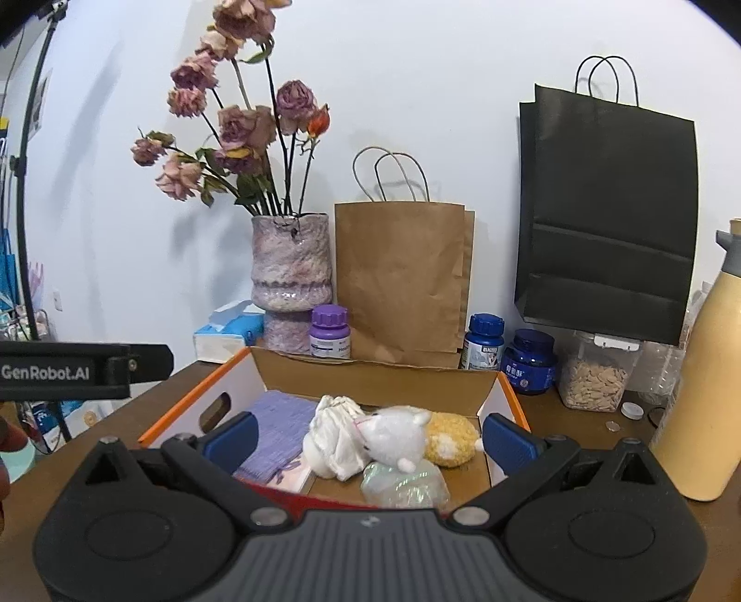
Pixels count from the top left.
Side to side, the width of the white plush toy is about 5.4 cm.
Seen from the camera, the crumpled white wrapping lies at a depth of 29.6 cm.
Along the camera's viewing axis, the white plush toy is 25.8 cm out.
